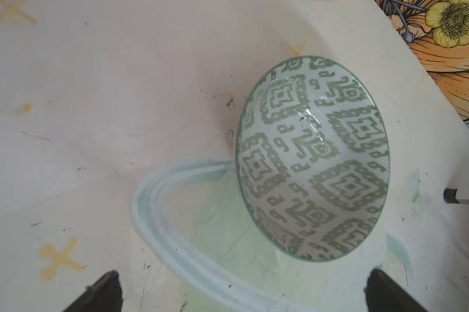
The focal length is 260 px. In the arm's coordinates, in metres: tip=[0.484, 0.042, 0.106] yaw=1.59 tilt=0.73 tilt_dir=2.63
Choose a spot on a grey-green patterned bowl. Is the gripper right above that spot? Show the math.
Grey-green patterned bowl: pixel (313, 148)
Spot straight below the gripper: (185, 239)
Offset right in the picture ≈ 0.098 m
Offset up in the picture ≈ 0.061 m
Picture right, in the arm's axes = (cos(yaw), sin(yaw)) = (cos(1.59), sin(1.59)) = (-0.019, 1.000)
Picture up, in the arm's axes = (-sin(yaw), cos(yaw)) = (-1.000, -0.019)
Move = offset right * picture right + offset up * picture up = 0.098 * (-0.019, 1.000) + 0.061 * (-1.000, -0.019) = (-0.063, 0.097) m
Target = tip + move = (0.484, 0.042) + (-0.063, 0.097) = (0.421, 0.139) m
Distance to move = sqrt((-0.063)^2 + 0.097^2) = 0.116 m
Lined up (within 0.02 m)? 0.116 >= 0.02, so no
